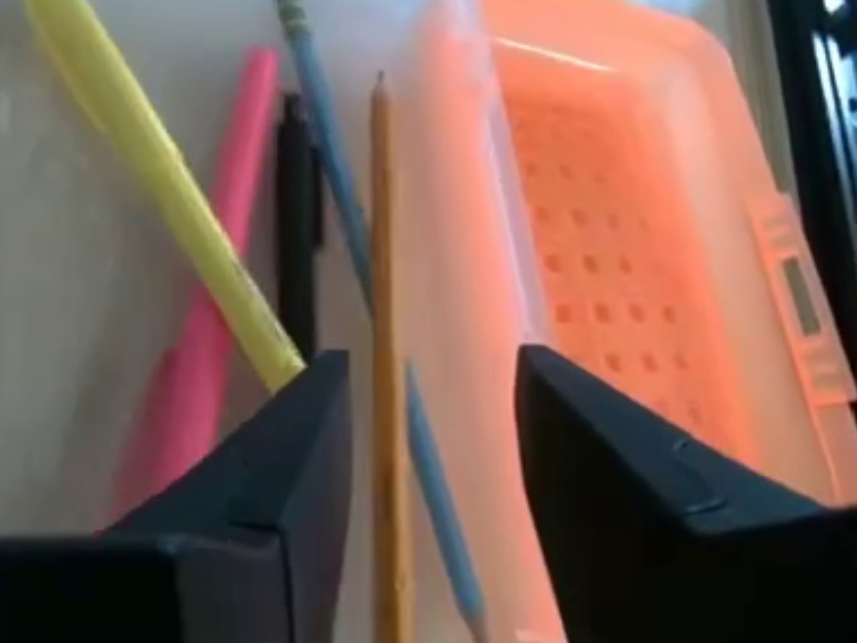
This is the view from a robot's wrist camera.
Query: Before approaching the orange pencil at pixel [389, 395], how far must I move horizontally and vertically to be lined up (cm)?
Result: Slide 0.3 centimeters left and 4.1 centimeters down.
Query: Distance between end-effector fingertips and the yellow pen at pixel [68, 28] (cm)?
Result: I estimate 11.7 centimeters.
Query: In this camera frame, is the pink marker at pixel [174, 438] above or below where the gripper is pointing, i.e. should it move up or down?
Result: Down, as the camera sees it.
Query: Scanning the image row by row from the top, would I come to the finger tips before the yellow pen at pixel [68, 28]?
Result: No.
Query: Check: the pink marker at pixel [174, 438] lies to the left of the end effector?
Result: Yes.
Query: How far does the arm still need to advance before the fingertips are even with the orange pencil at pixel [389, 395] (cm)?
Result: Estimated 6.2 centimeters.
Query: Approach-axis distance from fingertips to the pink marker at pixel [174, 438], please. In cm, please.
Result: Still 3.2 centimeters.
